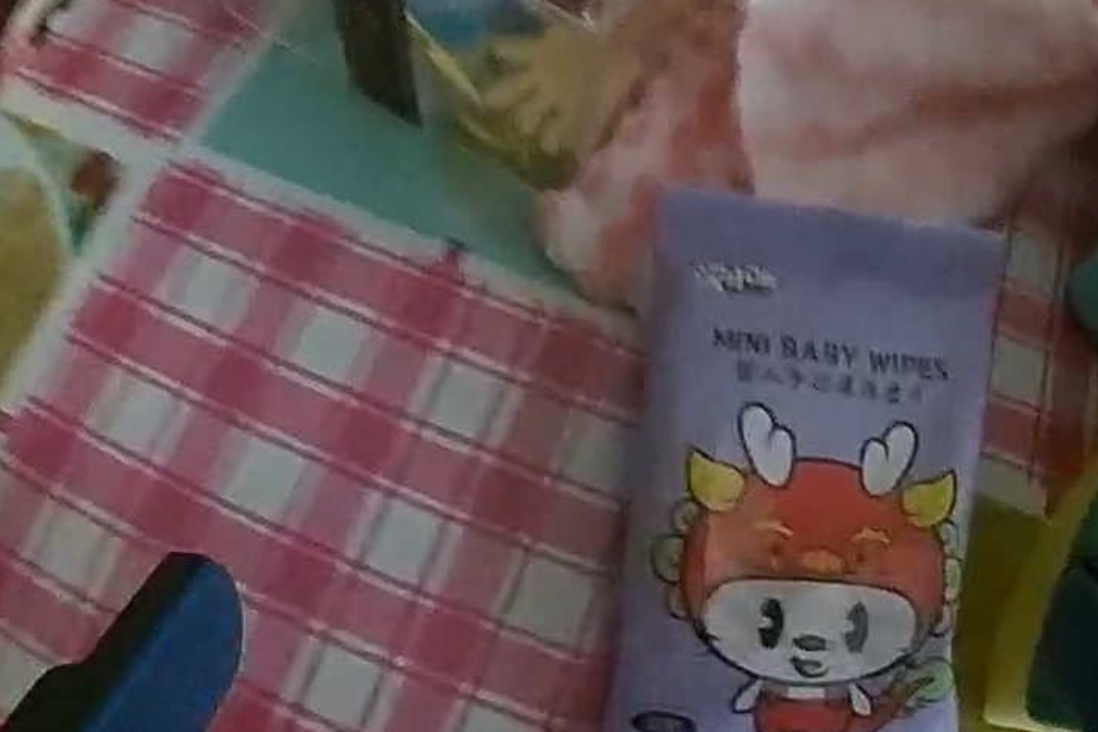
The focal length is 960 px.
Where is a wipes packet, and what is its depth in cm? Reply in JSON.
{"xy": [801, 529], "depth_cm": 14.2}
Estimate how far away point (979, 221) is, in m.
0.185
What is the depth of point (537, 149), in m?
0.176
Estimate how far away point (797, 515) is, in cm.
14.3
